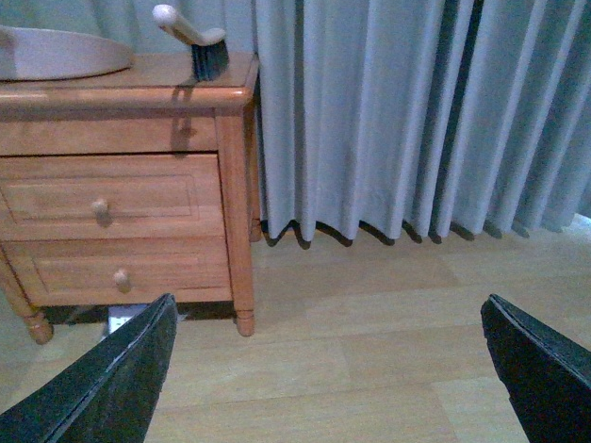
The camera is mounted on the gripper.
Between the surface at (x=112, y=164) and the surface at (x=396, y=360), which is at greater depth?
It's the surface at (x=396, y=360).
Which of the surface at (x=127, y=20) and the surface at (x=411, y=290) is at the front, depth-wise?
the surface at (x=127, y=20)
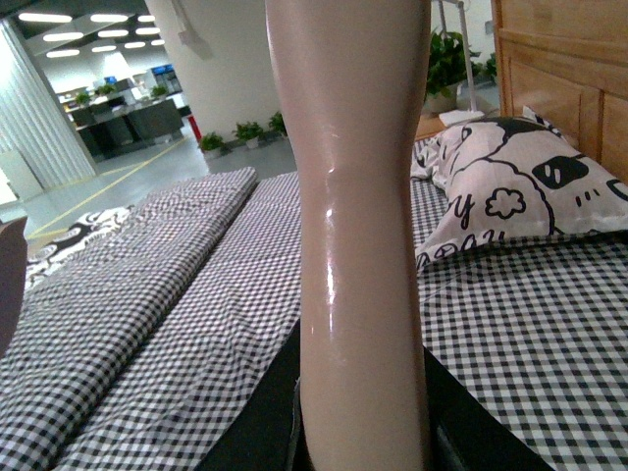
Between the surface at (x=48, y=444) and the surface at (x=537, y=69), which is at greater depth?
It's the surface at (x=537, y=69).
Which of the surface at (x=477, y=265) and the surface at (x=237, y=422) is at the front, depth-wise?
the surface at (x=237, y=422)
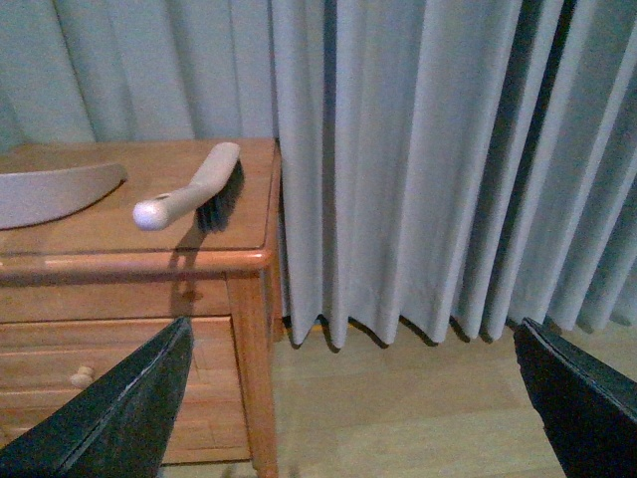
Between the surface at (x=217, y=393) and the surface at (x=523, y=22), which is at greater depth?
It's the surface at (x=523, y=22).
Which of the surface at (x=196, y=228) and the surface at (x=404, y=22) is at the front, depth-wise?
the surface at (x=196, y=228)
